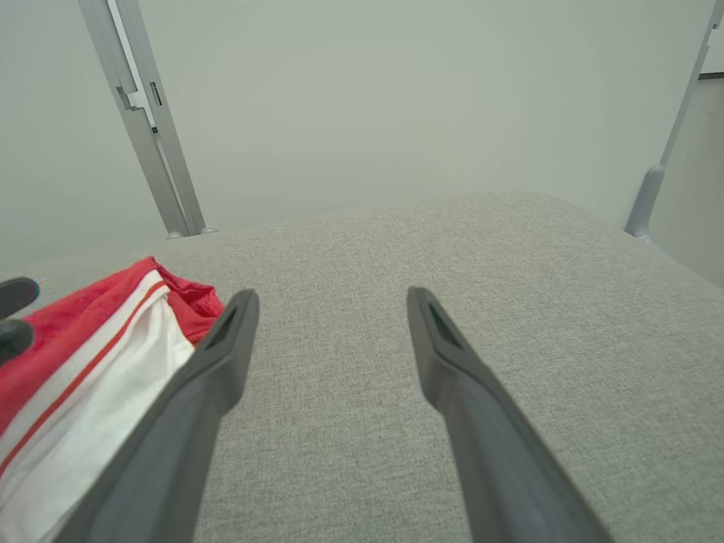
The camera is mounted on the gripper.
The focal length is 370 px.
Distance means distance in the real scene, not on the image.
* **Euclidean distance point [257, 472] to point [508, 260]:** 250 mm
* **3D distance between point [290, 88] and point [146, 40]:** 226 mm
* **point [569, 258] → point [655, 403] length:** 143 mm
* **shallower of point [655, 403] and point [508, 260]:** point [655, 403]
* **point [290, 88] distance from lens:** 599 mm
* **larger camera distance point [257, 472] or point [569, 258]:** point [569, 258]
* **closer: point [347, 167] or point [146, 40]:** point [146, 40]
